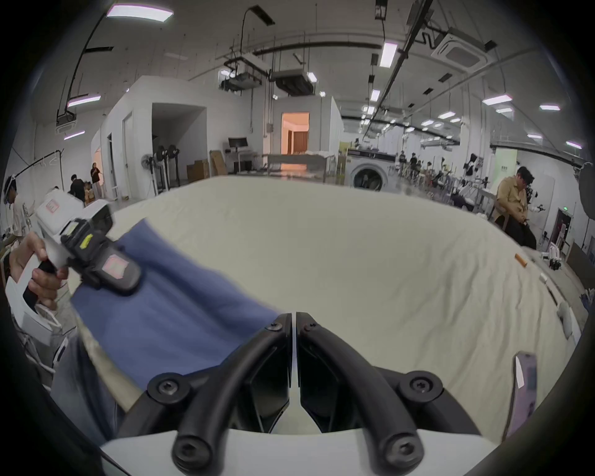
pixel (x=315, y=153) distance from viewpoint	1.8 metres
pixel (x=424, y=174) distance from viewpoint	6.1 metres
pixel (x=354, y=116) distance from viewpoint	6.6 metres
pixel (x=410, y=130) distance from viewpoint	5.8 metres
